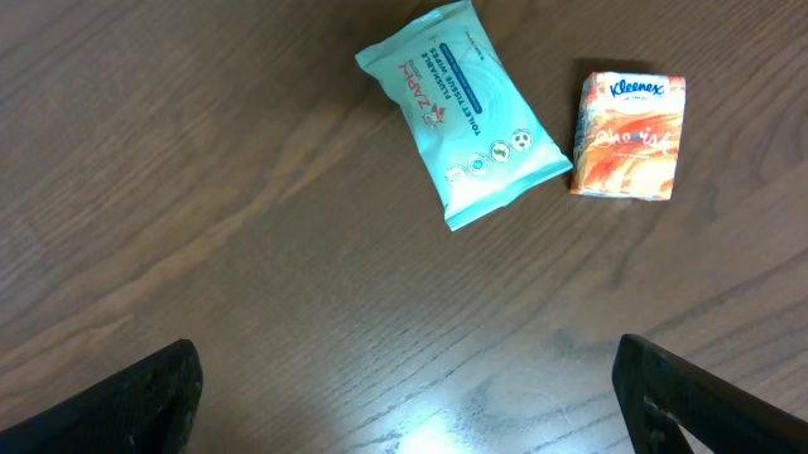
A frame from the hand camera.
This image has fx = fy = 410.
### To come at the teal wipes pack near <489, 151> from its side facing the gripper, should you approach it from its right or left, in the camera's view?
left

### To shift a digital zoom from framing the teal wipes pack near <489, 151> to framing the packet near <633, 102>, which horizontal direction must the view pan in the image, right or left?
right

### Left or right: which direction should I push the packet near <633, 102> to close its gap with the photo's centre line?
left

